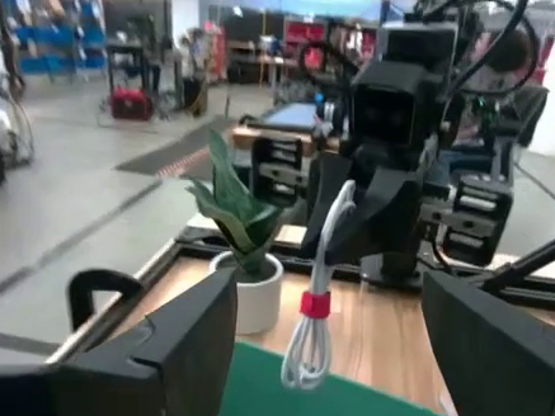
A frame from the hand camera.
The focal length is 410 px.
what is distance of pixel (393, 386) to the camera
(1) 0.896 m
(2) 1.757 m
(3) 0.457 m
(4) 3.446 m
3

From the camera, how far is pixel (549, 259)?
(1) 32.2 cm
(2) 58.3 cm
2

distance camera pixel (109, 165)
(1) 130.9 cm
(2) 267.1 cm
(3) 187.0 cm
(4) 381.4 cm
4

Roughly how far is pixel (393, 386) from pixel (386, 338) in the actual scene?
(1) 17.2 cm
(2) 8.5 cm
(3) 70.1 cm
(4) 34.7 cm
2

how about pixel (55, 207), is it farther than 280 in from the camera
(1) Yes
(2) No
2

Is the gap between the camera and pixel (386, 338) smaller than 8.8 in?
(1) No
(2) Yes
1

